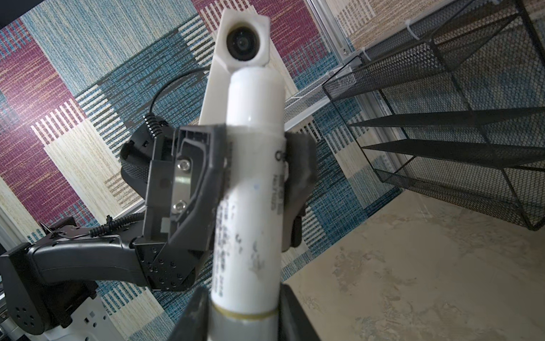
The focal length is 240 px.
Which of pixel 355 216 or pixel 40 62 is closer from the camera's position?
pixel 40 62

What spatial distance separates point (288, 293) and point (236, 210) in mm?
35

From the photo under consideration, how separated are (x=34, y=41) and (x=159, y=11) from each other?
326 mm

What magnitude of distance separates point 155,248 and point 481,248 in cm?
56.3

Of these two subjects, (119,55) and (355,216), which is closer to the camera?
(119,55)

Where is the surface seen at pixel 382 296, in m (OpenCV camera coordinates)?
(0.209, 0.231, 0.510)

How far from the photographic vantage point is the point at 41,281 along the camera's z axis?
0.891 ft

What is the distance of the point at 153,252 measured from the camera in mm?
224

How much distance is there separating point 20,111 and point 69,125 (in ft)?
0.40

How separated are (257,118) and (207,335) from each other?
69 mm

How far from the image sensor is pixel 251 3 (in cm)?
65.2

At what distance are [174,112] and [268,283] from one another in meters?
0.65

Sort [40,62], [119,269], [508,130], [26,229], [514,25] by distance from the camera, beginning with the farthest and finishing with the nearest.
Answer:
1. [26,229]
2. [40,62]
3. [508,130]
4. [514,25]
5. [119,269]

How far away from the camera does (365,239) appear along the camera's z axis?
67.0 centimetres

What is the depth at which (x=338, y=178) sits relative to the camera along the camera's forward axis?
2.557 ft

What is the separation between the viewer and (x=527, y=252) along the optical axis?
1.478ft

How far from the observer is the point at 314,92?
692 mm

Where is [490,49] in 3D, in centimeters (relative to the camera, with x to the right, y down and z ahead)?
(35.1, -18.6, 43.7)

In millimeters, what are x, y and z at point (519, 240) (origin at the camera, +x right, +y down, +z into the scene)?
(416, 110, 472)

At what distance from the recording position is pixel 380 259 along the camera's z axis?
0.59m

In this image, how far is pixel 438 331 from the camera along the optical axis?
414 mm

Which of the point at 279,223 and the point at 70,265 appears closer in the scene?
the point at 279,223

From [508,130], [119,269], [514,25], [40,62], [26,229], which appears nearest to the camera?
[119,269]
